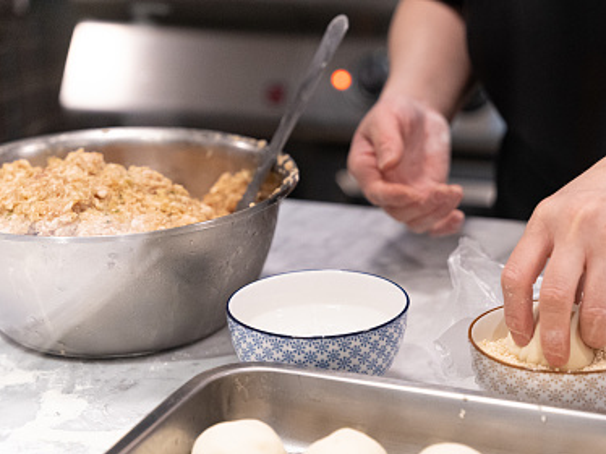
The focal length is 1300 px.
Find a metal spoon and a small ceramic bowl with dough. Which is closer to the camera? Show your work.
Metal spoon: at (295, 106), depth ~ 95.8 cm
Small ceramic bowl with dough: at (564, 383), depth ~ 75.6 cm
Compare the depths: 75.6 < 95.8
Answer: small ceramic bowl with dough
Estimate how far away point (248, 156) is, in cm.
101.4
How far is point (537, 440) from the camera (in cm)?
73.8
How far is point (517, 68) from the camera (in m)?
1.155
